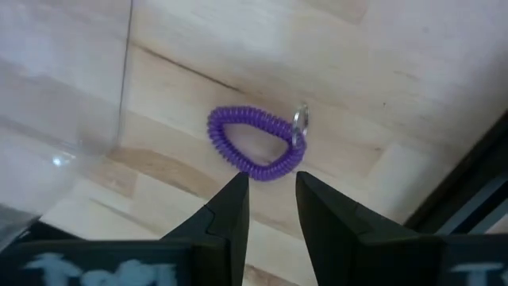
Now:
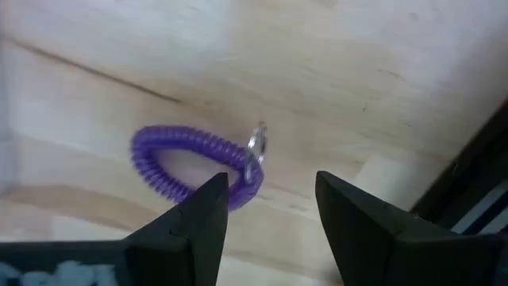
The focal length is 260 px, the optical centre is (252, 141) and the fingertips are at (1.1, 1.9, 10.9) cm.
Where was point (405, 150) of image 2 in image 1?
[420, 141]
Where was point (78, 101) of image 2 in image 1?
[171, 87]
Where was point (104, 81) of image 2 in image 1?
[190, 74]
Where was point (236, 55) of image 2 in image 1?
[286, 57]
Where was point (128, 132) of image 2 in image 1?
[204, 111]
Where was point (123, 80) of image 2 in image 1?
[203, 74]
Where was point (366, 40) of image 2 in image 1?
[388, 50]
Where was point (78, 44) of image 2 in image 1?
[175, 47]
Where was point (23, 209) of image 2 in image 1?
[118, 167]
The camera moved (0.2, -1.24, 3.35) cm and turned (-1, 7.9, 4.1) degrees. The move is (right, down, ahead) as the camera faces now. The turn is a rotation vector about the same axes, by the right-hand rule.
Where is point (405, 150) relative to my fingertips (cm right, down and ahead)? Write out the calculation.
In image 1: (420, 141)
Lens distortion: small
With the camera's turn undone = (420, 141) rotated by (1, -7.9, -4.1) degrees = (373, 127)
Shift in x = 373 - 405 = -32 px
Pixels from centre = 373 - 252 = 121 px
Depth = (focal length * move right - pixels from centre * move ahead) / shift = (260 * 0.2 - 121 * 3.35) / (-32) = (52 - 405.35) / (-32) = -353.35 / (-32) = 11.0 cm
Right of the camera = (x - centre x) * depth / focal length = (405 - 252) * 11.0 / 260 = 6.5 cm
Down from the camera = (y - centre y) * depth / focal length = (150 - 141) * 11.0 / 260 = 0.4 cm
Offset = (right, down, depth) - fingertips = (6.5, 0.4, 11.0) - (1.1, 1.9, 10.9) = (5.4, -1.5, 0.1) cm
Is that point where the fingertips would close? no
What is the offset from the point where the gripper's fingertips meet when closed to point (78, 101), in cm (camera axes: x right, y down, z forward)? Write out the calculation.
In image 1: (171, 87)
Lens distortion: small
With the camera's turn undone = (171, 87) rotated by (1, -7.9, -4.1) degrees = (125, 87)
Shift in x = 125 - 78 = 47 px
Pixels from centre = 125 - 252 = -127 px
Depth = (focal length * move right - pixels from centre * move ahead) / shift = (260 * 0.2 - (-127) * 3.35) / 47 = (52 - (-425.45)) / 47 = 477.45 / 47 = 10.2 cm
Right of the camera = (x - centre x) * depth / focal length = (78 - 252) * 10.2 / 260 = -6.8 cm
Down from the camera = (y - centre y) * depth / focal length = (101 - 141) * 10.2 / 260 = -1.6 cm
Offset = (right, down, depth) - fingertips = (-6.8, -1.6, 10.2) - (1.1, 1.9, 10.9) = (-7.9, -3.5, -0.7) cm
Is that point where the fingertips would close? no
